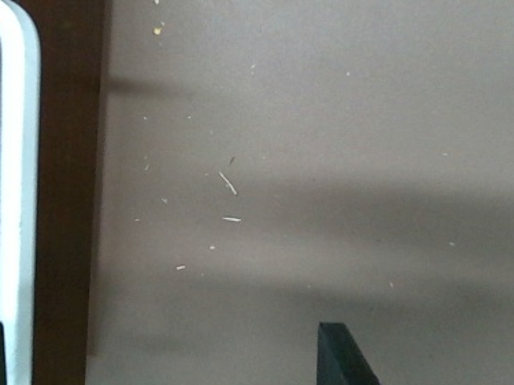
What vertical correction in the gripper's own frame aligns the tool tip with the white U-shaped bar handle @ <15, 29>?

It's 9.6cm up.

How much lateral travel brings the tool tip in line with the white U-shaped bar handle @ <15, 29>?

It comes to 4.8cm to the left.

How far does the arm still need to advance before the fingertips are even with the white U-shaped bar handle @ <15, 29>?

1.6cm from the fingertips.

